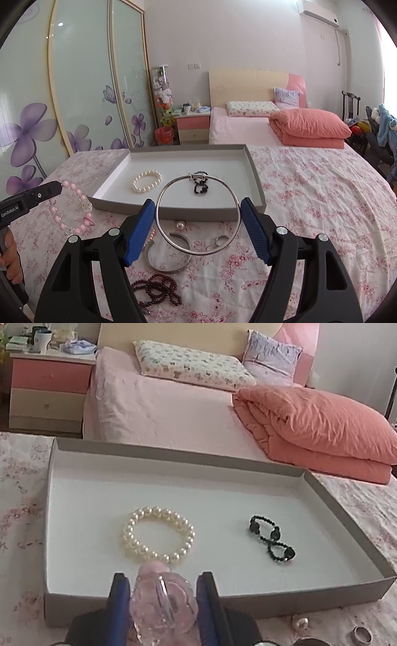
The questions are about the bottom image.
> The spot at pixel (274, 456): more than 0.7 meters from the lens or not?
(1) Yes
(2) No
(1)
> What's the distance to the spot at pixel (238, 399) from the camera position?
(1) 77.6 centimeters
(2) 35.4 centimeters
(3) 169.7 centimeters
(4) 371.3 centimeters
(3)
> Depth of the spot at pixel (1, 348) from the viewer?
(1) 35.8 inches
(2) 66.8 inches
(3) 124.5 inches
(2)
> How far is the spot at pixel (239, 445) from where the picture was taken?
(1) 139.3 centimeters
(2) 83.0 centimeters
(1)
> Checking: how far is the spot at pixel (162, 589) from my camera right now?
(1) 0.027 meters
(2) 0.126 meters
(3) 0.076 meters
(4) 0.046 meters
(2)
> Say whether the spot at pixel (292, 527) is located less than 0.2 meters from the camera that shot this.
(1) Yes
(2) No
(2)
